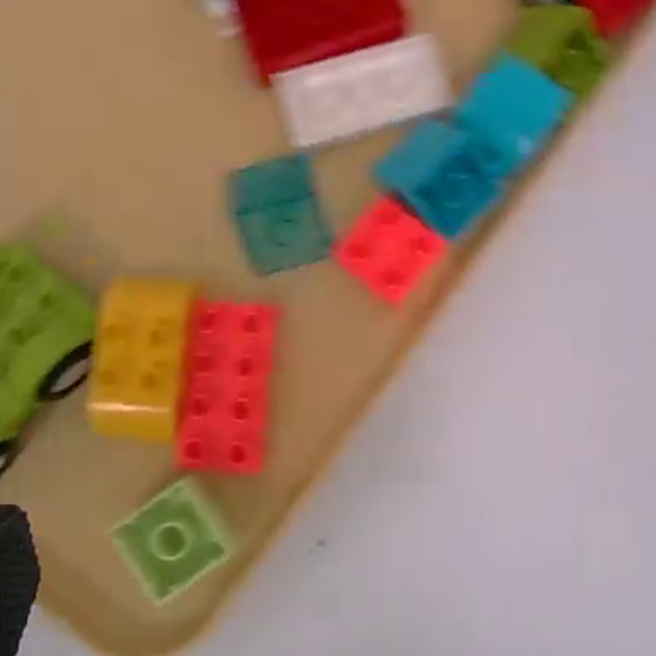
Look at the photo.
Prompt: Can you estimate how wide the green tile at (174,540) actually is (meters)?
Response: 0.035 m

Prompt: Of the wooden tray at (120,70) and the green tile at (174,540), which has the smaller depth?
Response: the green tile

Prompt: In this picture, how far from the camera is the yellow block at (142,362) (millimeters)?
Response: 246 mm

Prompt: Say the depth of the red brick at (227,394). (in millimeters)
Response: 254 mm

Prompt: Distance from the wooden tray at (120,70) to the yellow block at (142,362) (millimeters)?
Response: 128 mm

